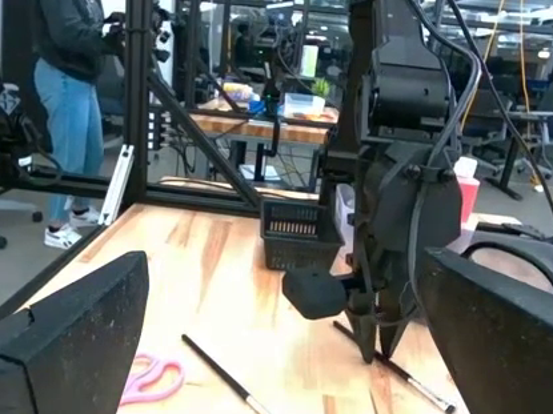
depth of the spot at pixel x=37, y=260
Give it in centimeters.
224.3
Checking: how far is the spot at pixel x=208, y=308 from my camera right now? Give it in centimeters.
49.5
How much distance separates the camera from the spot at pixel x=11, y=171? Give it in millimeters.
780
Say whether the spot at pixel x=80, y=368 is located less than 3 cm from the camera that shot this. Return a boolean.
False
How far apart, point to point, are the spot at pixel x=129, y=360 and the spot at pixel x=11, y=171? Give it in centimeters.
83.4
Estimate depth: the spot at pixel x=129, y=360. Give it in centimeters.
9.4
